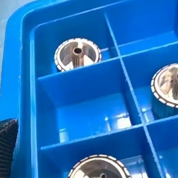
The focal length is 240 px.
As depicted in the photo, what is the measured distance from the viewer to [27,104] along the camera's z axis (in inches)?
5.18

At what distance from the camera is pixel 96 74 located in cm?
16.0

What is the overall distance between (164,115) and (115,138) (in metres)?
0.04

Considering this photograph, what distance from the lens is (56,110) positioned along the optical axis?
0.584 ft

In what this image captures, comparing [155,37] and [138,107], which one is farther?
[155,37]

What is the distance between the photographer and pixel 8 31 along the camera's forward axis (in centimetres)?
16.4

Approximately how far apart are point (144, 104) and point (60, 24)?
0.08m

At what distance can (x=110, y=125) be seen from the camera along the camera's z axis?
0.17 m

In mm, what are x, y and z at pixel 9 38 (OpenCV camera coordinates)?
(-53, -34, 158)

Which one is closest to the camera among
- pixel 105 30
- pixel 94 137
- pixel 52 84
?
pixel 94 137

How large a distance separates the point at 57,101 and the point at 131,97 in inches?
2.23

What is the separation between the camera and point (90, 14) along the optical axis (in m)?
0.18

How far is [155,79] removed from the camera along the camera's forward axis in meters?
0.15

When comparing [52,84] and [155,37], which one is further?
[155,37]

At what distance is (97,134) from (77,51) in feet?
0.23

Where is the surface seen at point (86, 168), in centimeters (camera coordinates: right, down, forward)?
(-0.1, 4.3, 12.9)

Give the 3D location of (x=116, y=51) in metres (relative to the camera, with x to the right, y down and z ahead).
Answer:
(0.018, -0.025, 0.166)

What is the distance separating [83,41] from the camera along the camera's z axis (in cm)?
17.7

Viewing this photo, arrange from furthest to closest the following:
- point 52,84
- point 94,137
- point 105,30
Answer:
point 105,30
point 52,84
point 94,137

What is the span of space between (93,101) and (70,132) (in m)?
0.03

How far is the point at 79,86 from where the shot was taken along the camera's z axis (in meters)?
0.17

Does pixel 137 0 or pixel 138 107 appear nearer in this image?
pixel 138 107

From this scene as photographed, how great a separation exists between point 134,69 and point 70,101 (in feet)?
0.17
